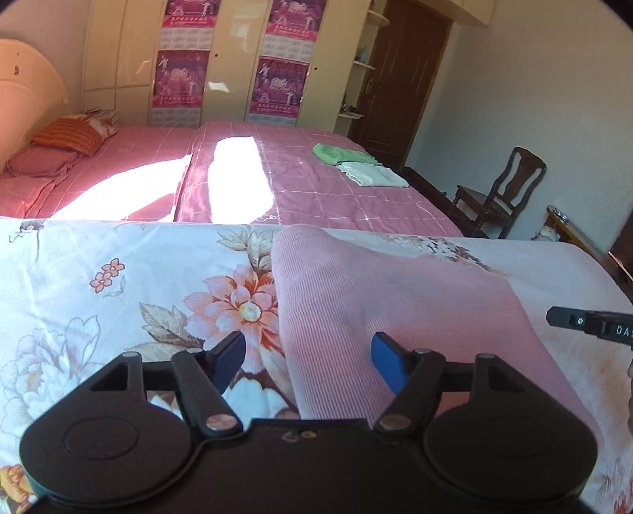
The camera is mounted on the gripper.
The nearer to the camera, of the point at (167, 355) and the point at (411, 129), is the point at (167, 355).
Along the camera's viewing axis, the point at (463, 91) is 2.203 m out.
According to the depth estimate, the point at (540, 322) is 0.283 m from the camera.
